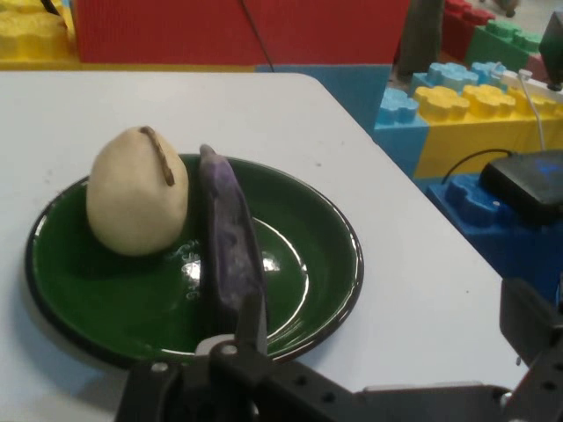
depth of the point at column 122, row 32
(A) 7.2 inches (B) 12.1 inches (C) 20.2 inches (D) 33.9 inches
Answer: D
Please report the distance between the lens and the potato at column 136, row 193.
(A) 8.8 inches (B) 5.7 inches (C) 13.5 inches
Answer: C
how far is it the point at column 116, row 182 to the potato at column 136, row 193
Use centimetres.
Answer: 1.5 centimetres
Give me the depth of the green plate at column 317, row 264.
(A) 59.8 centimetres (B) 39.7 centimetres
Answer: B
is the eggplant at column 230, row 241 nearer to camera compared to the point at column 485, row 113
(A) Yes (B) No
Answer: A
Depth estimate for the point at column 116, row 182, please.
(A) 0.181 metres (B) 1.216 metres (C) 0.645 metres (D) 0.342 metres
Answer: D
